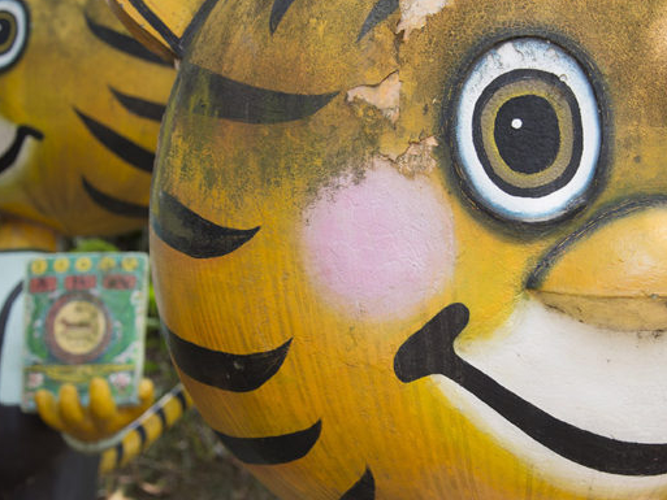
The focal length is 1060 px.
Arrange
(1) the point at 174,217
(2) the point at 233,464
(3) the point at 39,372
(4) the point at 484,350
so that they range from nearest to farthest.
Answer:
(4) the point at 484,350
(1) the point at 174,217
(3) the point at 39,372
(2) the point at 233,464

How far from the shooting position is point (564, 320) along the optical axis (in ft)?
3.90

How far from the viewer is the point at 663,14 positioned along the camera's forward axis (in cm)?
125

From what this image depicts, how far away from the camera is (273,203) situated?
4.25 ft

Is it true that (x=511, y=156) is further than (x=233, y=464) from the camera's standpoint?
No

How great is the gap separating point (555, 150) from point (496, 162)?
0.23ft

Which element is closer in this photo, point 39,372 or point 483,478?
point 483,478

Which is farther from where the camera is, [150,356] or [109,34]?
[150,356]

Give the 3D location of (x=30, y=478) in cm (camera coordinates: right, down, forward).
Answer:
(-68, 51, 241)

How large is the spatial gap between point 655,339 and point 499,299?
0.19m

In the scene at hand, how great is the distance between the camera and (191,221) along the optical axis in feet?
4.60

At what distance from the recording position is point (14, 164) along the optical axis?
95.4 inches

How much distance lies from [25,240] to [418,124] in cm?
159

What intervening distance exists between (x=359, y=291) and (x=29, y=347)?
4.29 feet

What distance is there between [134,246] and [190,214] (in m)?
3.31

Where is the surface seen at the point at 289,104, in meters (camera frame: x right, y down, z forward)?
(-0.05, -0.18, 1.31)

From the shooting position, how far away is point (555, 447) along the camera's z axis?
1224 millimetres

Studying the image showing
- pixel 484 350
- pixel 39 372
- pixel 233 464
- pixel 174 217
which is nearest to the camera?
pixel 484 350

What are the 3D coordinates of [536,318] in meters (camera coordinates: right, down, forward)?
(0.23, 0.08, 1.19)

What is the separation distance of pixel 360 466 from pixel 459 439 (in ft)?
0.49

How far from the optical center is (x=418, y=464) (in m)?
1.27

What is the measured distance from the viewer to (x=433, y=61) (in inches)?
48.6

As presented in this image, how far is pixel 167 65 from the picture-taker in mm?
2430
